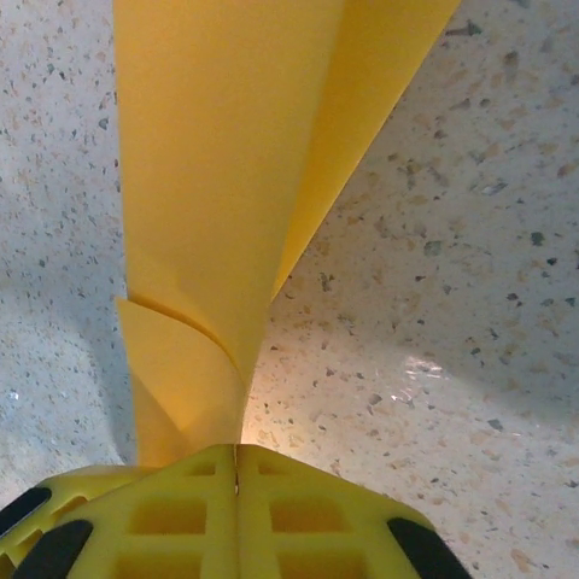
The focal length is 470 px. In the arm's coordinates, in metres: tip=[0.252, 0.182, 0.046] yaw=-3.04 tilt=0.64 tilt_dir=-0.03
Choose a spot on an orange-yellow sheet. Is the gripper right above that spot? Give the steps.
Orange-yellow sheet: at (255, 103)
Where the gripper would land: (326, 383)
Gap right in the picture ≈ -0.018 m
Gap up in the picture ≈ 0.067 m
Picture right, in the arm's axes = (cos(yaw), sin(yaw)) = (cos(-3.04), sin(-3.04)) = (-0.995, -0.101)
Picture up, in the arm's axes = (-sin(yaw), cos(yaw)) = (0.101, -0.995)
Move = gap right * picture right + gap up * picture up = -0.018 * (-0.995, -0.101) + 0.067 * (0.101, -0.995) = (0.025, -0.065) m
New position = tip + move = (0.252, 0.182) + (0.025, -0.065) = (0.277, 0.117) m
Distance to move = sqrt(0.025^2 + (-0.065)^2) = 0.070 m
Lined up (within 0.02 m)? 0.070 >= 0.02, so no
